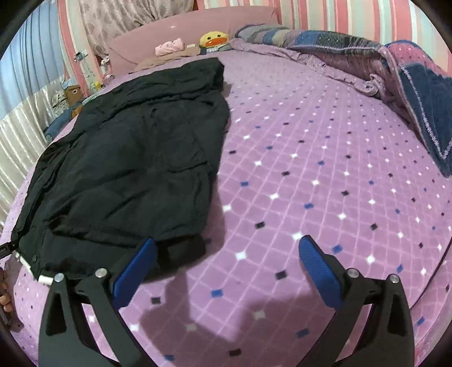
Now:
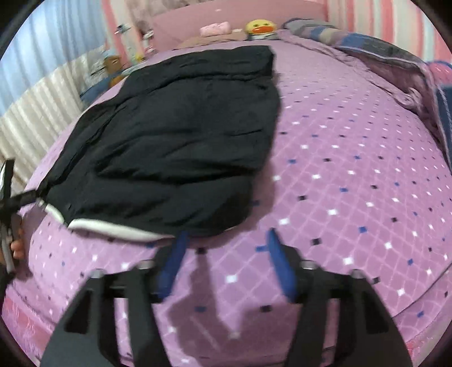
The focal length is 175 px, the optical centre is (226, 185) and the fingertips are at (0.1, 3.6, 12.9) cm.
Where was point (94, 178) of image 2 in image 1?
[51, 234]
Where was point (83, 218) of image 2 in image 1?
[50, 276]
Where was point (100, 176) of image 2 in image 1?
[55, 232]
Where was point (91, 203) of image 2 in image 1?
[51, 260]
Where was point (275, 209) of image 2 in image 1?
[228, 244]
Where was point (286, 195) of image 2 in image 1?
[240, 225]
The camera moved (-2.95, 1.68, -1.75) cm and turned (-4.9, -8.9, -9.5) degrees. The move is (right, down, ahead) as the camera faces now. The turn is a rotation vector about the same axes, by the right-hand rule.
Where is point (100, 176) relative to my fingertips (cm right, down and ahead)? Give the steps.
Match in image 1: (55, 232)
Lens distortion: too large to triangulate
Depth by eye ~ 15.6 cm
Right of the camera ~ -14.0 cm
Down from the camera ~ -1.0 cm
From the fingertips = (right, down, depth) - fingertips = (-14.0, -1.0, 15.6) - (0.1, 3.6, 12.9) = (-14.1, -4.6, 2.7) cm
If I closed now, would that point be between the fingertips? no
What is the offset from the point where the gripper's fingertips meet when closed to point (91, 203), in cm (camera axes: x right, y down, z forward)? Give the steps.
Match in image 1: (51, 260)
Lens distortion: too large to triangulate
Depth by eye ~ 14.8 cm
Right of the camera ~ -14.7 cm
Down from the camera ~ 2.0 cm
From the fingertips = (right, down, depth) - fingertips = (-14.7, 2.0, 14.8) - (0.1, 3.6, 12.9) = (-14.8, -1.6, 1.9) cm
If I closed now, would that point be between the fingertips? no
